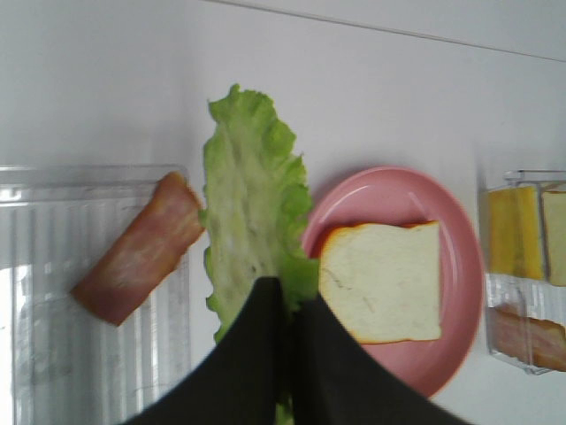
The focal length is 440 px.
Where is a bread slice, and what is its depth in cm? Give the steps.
Pixel: (380, 269)
Edges: (378, 224), (382, 342)
Span in pixels = √((382 - 378)² + (342 - 224)²) = 118 px
Actual span ≈ 10.1 cm
Depth = focal length · actual span / span in pixels = 440 · 10.1 / 118 = 37.7 cm
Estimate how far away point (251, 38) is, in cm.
37.6
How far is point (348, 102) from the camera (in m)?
0.41
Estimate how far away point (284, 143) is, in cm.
12.2
